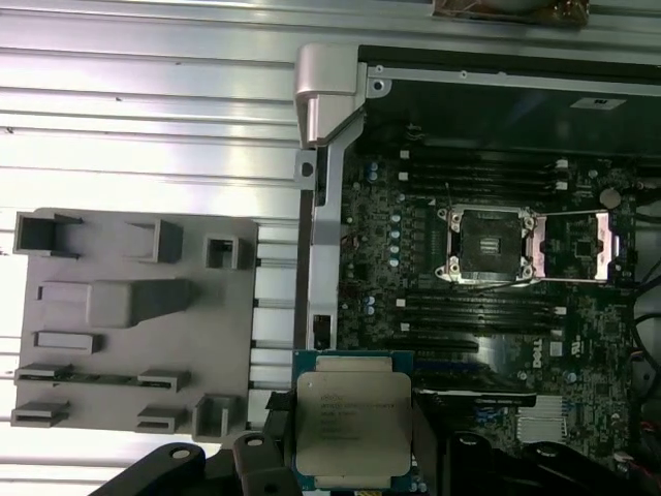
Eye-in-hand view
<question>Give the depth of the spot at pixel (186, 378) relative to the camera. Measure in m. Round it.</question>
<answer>0.38 m</answer>
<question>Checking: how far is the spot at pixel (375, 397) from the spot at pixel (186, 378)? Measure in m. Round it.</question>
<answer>0.29 m</answer>
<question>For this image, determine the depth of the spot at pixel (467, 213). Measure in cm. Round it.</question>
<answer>39 cm</answer>
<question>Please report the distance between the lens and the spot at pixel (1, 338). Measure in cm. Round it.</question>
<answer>39 cm</answer>
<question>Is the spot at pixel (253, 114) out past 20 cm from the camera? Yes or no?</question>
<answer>yes</answer>
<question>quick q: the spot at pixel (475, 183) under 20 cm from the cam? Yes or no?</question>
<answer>no</answer>
